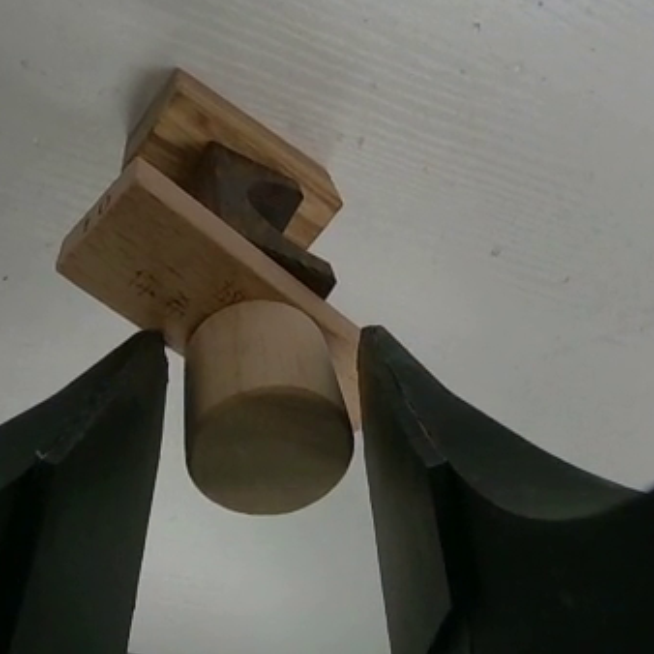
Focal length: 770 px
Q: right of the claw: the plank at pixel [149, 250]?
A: No.
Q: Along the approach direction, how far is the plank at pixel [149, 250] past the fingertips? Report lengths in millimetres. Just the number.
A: 11
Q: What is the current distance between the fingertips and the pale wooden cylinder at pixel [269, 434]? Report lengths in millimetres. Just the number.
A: 24
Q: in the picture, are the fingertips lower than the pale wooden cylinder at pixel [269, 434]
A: No.
